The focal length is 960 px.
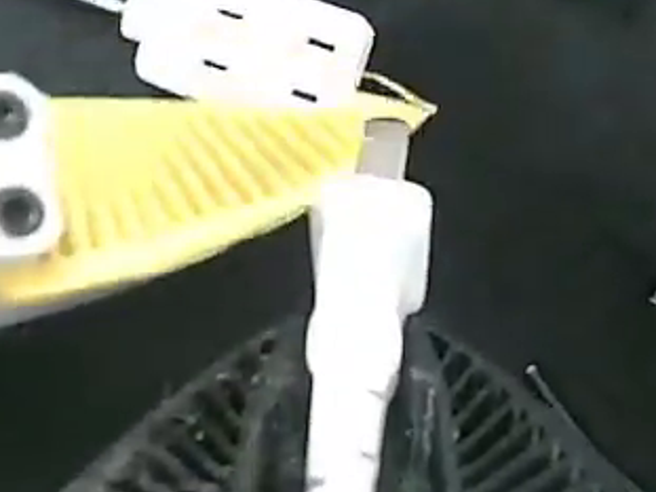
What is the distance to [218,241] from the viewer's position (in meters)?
0.119

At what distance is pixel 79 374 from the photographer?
9.89 inches

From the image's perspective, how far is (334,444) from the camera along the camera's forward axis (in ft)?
0.383

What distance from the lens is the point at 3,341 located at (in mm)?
250

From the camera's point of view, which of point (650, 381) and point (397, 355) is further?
point (650, 381)

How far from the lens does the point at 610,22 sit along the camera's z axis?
0.233 metres

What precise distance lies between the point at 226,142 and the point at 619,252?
149 millimetres

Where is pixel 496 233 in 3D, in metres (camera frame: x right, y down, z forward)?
(0.043, -0.003, 0.242)

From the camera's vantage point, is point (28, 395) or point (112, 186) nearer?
point (112, 186)

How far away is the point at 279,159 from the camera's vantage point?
12.6 cm

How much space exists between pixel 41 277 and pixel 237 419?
26 millimetres

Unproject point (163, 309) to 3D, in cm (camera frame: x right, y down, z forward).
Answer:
(-4.1, 1.6, 24.8)

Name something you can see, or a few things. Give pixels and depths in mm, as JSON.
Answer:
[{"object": "plug", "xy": [374, 250], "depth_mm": 112}]

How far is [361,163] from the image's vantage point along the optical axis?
0.124 m

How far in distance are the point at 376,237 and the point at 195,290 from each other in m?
0.142

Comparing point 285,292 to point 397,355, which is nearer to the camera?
point 397,355

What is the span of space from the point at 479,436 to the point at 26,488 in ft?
0.597

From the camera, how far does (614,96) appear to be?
0.773ft
